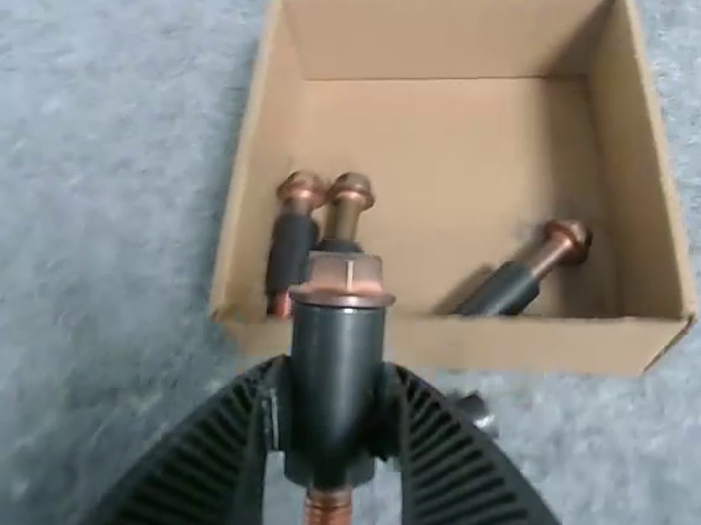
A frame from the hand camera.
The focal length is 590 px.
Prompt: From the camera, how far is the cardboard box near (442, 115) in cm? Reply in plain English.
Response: From the lens, the cardboard box near (442, 115) is about 29.1 centimetres away.

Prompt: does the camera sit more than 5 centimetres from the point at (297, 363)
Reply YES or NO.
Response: YES

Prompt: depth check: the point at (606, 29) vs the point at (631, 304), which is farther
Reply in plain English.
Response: Of the point at (606, 29) and the point at (631, 304), the one farther from the camera is the point at (606, 29).

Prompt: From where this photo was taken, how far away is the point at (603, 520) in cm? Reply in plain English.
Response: The distance between the lens and the point at (603, 520) is 19.6 centimetres.

